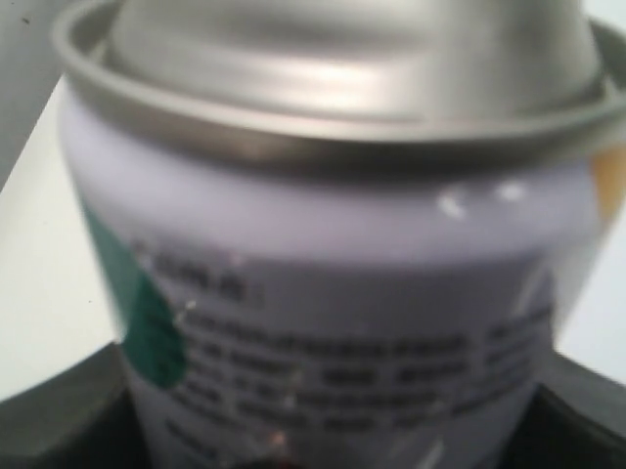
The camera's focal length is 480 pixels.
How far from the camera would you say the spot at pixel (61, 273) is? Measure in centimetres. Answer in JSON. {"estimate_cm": 33.5}
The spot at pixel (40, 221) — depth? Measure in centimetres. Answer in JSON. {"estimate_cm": 35.3}
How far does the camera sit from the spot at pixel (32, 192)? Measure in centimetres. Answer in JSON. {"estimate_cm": 36.3}
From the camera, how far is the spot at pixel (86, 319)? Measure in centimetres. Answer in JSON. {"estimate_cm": 31.7}
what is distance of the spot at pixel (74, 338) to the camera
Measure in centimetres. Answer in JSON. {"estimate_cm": 31.8}
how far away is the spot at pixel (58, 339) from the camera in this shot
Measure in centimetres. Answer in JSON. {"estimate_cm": 32.4}
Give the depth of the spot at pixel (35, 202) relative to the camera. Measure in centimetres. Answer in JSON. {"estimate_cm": 35.9}
